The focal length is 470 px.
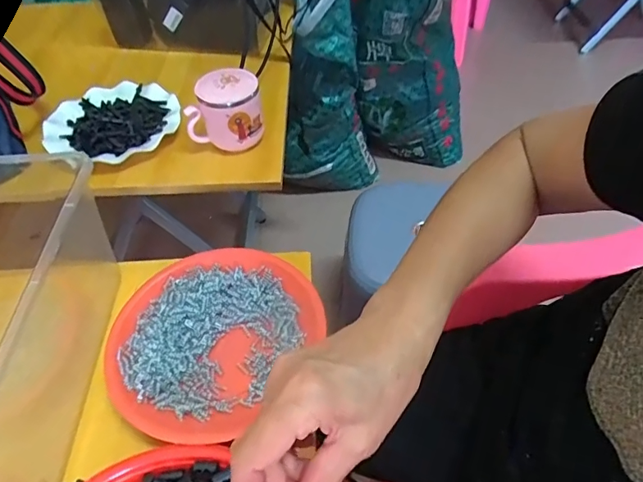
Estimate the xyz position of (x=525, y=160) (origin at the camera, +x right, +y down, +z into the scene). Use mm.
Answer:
(156, -62, 361)

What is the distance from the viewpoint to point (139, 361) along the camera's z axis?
1.380 ft

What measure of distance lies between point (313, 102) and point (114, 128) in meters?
0.542

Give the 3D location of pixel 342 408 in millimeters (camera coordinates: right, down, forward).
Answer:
(11, 87, 246)

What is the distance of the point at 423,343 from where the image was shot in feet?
0.923

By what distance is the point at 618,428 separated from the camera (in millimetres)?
280

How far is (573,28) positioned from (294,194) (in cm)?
156.4

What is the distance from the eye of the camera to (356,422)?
25.3 cm

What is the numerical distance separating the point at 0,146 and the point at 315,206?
79.6cm

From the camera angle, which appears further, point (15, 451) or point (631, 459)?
point (15, 451)

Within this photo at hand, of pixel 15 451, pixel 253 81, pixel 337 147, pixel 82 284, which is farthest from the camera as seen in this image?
pixel 337 147

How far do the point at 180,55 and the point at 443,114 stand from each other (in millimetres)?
714

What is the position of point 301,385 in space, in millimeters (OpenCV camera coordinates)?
(-10, 74, 241)

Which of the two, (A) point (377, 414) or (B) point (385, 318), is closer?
(A) point (377, 414)

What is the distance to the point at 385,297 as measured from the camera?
30.5 cm

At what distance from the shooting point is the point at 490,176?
0.370 meters

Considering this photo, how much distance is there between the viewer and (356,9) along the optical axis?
973 millimetres

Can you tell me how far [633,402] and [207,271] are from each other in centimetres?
37.1

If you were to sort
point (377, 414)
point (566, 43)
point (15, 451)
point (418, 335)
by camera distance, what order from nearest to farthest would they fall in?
point (377, 414), point (418, 335), point (15, 451), point (566, 43)

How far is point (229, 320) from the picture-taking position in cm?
45.9

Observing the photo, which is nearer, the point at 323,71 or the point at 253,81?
the point at 253,81

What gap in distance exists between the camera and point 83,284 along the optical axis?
48.6 cm

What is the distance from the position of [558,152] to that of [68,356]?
463 millimetres
